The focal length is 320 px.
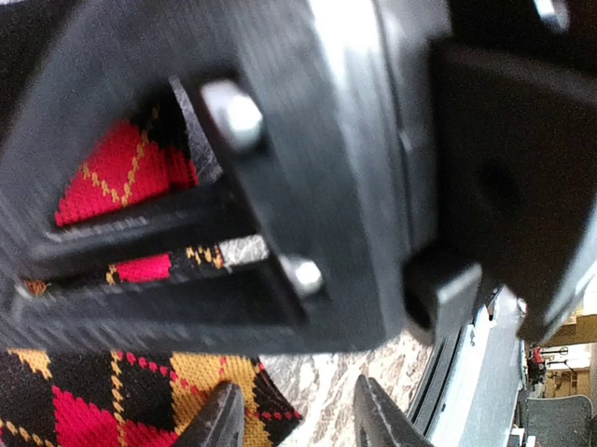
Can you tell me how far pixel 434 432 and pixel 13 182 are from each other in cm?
28.0

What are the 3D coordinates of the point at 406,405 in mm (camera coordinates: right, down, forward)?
(75, 118, 177)

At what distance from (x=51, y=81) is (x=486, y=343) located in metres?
0.425

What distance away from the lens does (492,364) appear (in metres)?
0.339

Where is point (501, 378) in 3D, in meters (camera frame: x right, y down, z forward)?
(0.322, 0.235, 0.376)

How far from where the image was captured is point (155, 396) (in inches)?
3.05

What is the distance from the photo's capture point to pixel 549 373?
7.785 ft

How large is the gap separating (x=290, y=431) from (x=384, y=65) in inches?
5.06

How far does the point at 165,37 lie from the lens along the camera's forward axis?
0.021m

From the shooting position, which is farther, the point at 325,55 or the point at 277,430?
the point at 277,430

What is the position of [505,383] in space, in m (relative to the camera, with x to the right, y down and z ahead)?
(0.354, 0.262, 0.401)

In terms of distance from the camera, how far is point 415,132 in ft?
0.101

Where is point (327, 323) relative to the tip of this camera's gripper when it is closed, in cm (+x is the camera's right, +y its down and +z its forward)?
(0.3, -3.9, -4.7)

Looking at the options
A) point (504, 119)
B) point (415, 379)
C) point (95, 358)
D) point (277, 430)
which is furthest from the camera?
point (415, 379)

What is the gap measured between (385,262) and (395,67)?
0.076ft

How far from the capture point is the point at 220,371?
9.4cm

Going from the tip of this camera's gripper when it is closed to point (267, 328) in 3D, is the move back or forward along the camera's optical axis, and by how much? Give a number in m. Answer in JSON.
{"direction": "back", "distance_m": 0.046}

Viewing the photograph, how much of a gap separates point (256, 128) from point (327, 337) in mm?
35

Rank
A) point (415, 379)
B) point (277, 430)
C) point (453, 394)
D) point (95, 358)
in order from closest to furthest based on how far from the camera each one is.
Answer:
point (95, 358) → point (277, 430) → point (415, 379) → point (453, 394)

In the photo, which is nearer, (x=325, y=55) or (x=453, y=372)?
(x=325, y=55)

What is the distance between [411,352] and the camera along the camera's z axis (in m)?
0.188

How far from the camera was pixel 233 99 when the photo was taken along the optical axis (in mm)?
25

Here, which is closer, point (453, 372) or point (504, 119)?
point (504, 119)

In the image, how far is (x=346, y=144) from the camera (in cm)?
2.8

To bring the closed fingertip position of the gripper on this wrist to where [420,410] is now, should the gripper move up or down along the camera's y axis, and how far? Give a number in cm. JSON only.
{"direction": "down", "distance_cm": 7.9}

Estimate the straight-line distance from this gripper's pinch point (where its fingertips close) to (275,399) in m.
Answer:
0.019

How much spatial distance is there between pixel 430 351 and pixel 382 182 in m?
0.225
